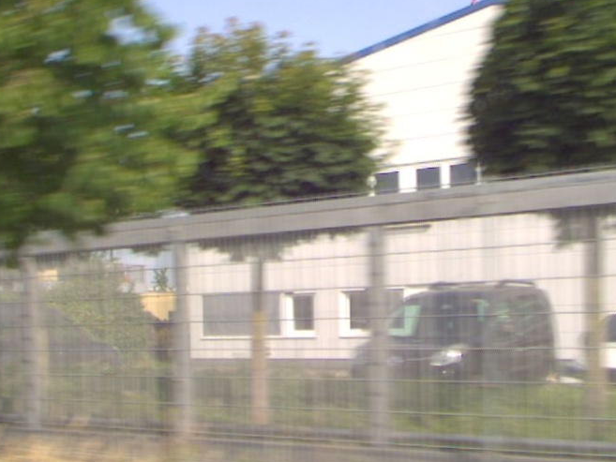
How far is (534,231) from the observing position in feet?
19.1

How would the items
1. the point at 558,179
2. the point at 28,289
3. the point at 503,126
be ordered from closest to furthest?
the point at 558,179, the point at 503,126, the point at 28,289

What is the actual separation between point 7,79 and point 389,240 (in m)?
2.77

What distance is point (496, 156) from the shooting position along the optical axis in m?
7.53

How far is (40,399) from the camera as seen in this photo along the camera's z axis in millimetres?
7949

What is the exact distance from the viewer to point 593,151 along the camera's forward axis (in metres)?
6.87

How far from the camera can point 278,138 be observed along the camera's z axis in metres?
8.21

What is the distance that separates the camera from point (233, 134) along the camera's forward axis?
8.16 m

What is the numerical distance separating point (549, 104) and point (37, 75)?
13.7ft

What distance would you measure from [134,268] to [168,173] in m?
2.71

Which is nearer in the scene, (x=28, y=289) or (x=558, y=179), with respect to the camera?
(x=558, y=179)

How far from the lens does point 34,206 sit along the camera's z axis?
179 inches

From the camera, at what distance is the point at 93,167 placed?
170 inches

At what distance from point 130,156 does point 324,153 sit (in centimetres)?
398

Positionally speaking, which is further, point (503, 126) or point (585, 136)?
point (503, 126)

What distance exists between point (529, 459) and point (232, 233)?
2.70 m

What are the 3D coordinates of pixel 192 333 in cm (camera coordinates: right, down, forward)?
(-90, 78, 718)

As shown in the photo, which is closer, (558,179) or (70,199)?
(70,199)

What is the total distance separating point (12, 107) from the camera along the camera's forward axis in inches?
157

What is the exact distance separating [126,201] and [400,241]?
7.22 ft

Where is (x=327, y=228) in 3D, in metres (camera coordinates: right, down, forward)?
(0.14, -0.01, 6.52)

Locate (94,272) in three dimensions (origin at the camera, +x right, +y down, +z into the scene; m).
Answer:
(-1.80, 0.34, 7.77)

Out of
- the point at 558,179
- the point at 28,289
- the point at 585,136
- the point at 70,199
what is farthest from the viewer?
the point at 28,289
